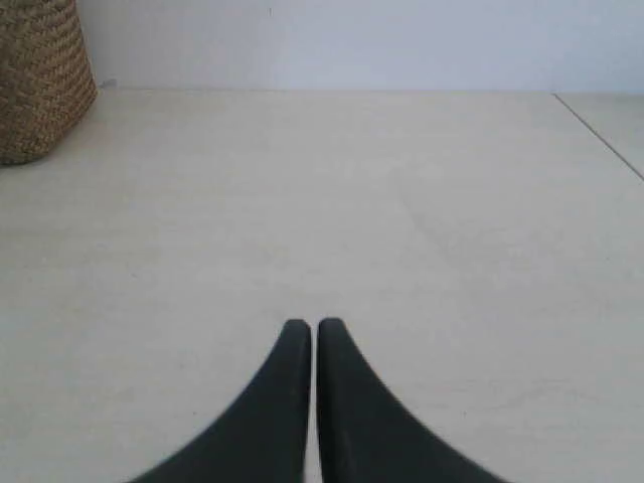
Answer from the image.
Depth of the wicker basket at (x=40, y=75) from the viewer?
It's about 464 millimetres away.
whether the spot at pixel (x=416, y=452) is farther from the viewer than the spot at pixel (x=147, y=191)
no
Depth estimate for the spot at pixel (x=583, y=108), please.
It's roughly 643 millimetres from the lens.
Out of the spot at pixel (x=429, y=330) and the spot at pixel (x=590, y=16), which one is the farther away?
Looks like the spot at pixel (x=590, y=16).
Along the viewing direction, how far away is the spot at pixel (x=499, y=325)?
Maybe 335 millimetres.
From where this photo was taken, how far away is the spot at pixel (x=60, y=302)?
Depth: 341 millimetres.
